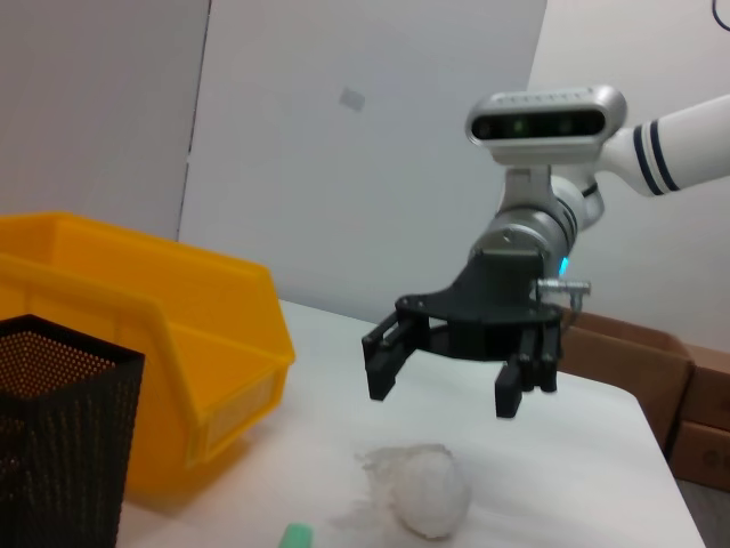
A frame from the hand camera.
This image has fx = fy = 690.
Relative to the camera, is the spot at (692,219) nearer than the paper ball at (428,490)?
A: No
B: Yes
A
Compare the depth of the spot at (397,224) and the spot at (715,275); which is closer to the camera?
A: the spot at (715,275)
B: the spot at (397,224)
B
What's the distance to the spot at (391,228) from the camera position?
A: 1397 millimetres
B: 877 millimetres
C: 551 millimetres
B
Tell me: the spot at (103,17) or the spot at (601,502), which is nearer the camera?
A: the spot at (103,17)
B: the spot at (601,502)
B
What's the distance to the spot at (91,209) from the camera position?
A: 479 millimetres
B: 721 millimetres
B
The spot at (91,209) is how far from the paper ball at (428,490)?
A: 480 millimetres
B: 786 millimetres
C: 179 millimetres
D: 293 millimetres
A
